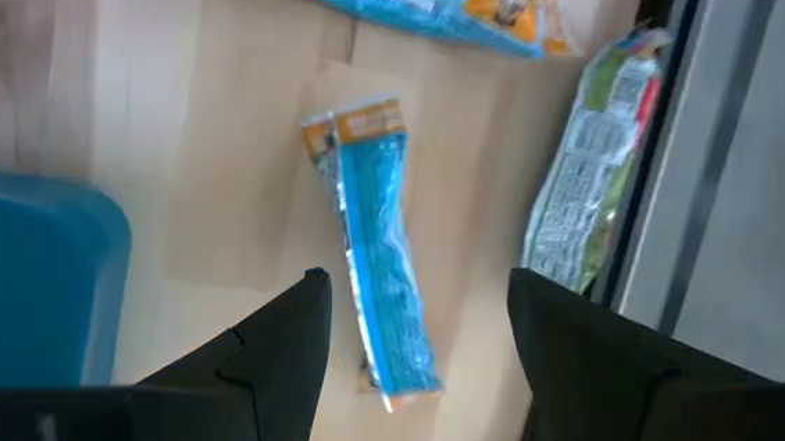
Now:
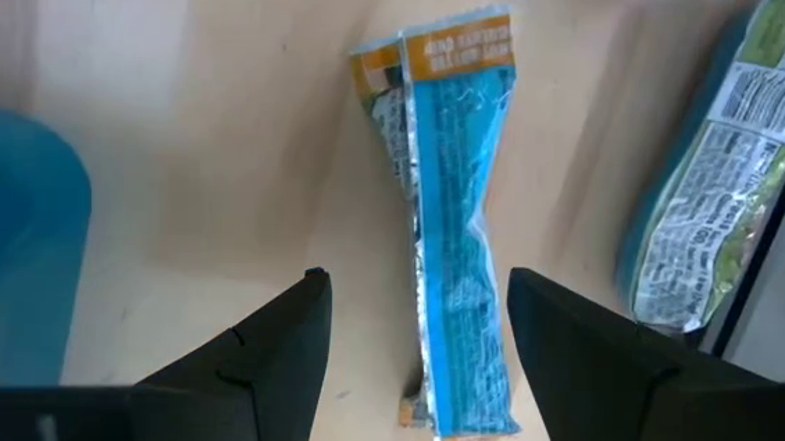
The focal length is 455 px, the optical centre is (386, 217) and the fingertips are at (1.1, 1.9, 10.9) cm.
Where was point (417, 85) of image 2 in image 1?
[343, 147]
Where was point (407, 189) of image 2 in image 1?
[339, 217]
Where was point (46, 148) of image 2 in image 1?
[101, 206]
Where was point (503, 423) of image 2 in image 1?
[428, 381]
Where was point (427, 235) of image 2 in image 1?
[354, 247]
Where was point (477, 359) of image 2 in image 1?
[402, 334]
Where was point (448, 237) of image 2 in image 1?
[369, 248]
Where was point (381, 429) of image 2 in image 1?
[343, 396]
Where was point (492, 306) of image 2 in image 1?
[411, 295]
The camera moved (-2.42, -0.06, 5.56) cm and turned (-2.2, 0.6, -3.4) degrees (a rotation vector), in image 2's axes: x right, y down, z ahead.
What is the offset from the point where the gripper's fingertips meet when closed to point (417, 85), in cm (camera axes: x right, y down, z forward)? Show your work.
Match in image 1: (343, 147)
Lens distortion: small
Without the rotation = (343, 147) rotated by (2.2, -0.6, 3.4) degrees = (343, 126)
Shift in x = 343 - 417 = -74 px
Pixels from centre = 343 - 386 = -43 px
Depth = (focal length * move right - pixels from centre * move ahead) / shift = (455 * (-2.42) - (-43) * 5.56) / (-74) = (-1101.1 - (-239.08)) / (-74) = -862.02 / (-74) = 11.6 cm
Right of the camera = (x - centre x) * depth / focal length = (417 - 386) * 11.6 / 455 = 0.8 cm
Down from the camera = (y - centre y) * depth / focal length = (85 - 217) * 11.6 / 455 = -3.4 cm
From the fingertips = (right, down, depth) - fingertips = (0.8, -3.4, 11.6) - (1.1, 1.9, 10.9) = (-0.3, -5.3, 0.7) cm
Would the fingertips close on that exact spot? no
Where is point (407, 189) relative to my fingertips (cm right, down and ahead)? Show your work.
Match in image 1: (339, 217)
Lens distortion: small
Without the rotation = (339, 217) rotated by (2.2, -0.6, 3.4) degrees = (335, 197)
Shift in x = 335 - 407 = -72 px
Pixels from centre = 335 - 386 = -51 px
Depth = (focal length * move right - pixels from centre * move ahead) / shift = (455 * (-2.42) - (-51) * 5.56) / (-72) = (-1101.1 - (-283.56)) / (-72) = -817.54 / (-72) = 11.4 cm
Right of the camera = (x - centre x) * depth / focal length = (407 - 386) * 11.4 / 455 = 0.5 cm
Down from the camera = (y - centre y) * depth / focal length = (189 - 217) * 11.4 / 455 = -0.7 cm
From the fingertips = (right, down, depth) - fingertips = (0.5, -0.7, 11.4) - (1.1, 1.9, 10.9) = (-0.6, -2.6, 0.5) cm
Would the fingertips close on that exact spot? no
